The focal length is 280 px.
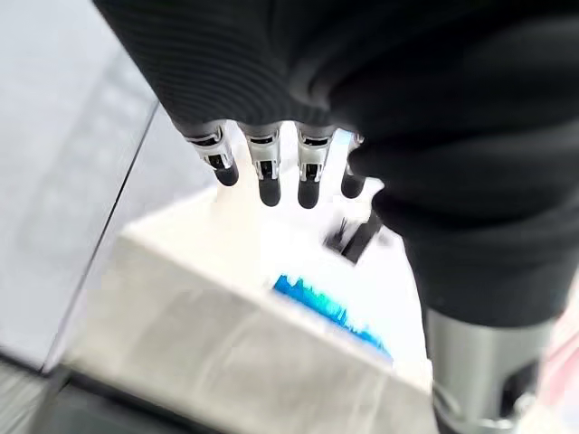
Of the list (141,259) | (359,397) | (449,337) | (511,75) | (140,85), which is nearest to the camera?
(511,75)

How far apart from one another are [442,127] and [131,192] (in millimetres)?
775

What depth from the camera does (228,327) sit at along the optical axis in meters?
0.328

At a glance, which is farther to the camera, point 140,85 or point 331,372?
point 140,85

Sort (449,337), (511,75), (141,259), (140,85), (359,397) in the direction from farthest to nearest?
(140,85)
(359,397)
(141,259)
(449,337)
(511,75)

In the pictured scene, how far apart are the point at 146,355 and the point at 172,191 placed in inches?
18.86

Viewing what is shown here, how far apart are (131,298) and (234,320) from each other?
114mm

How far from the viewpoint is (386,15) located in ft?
0.148

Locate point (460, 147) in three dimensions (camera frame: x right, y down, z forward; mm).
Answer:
(30, -16, 51)

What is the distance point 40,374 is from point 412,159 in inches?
42.19

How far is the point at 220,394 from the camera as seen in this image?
346mm

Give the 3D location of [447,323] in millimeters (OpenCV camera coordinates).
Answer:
(43, 25, 79)

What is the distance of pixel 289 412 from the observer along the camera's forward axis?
1.194 feet

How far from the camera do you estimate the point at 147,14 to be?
0.053 meters

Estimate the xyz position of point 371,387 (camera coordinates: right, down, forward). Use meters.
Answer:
(0.103, 0.202, 0.371)

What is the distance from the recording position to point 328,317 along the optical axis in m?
0.353

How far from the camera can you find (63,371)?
33.4cm

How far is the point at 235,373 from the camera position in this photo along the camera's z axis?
0.342 m

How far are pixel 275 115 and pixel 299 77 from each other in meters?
0.022

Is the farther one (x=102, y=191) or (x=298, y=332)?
(x=102, y=191)

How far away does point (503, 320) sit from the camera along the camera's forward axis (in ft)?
0.226

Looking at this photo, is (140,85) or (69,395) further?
(140,85)

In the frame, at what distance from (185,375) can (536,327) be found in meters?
0.357
